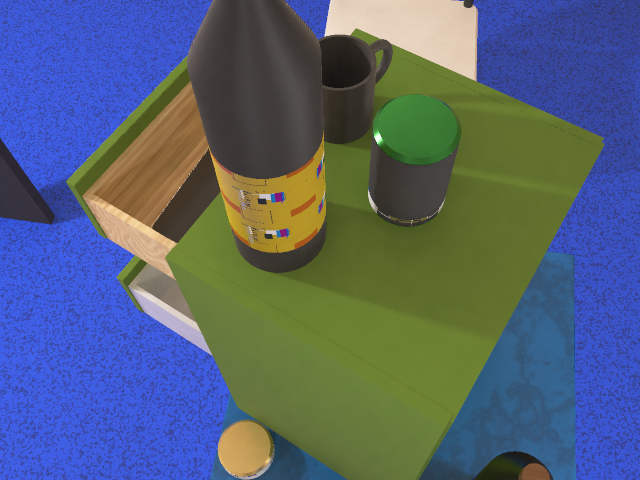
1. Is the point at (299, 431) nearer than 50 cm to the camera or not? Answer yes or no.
no
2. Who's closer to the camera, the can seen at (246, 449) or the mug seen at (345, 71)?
mug
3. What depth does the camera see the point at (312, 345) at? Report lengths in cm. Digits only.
59.5
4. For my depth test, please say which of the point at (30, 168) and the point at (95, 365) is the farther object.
point at (30, 168)
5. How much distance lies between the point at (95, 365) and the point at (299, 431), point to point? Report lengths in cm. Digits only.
122.4
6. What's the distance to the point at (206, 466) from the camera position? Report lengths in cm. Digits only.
185.7
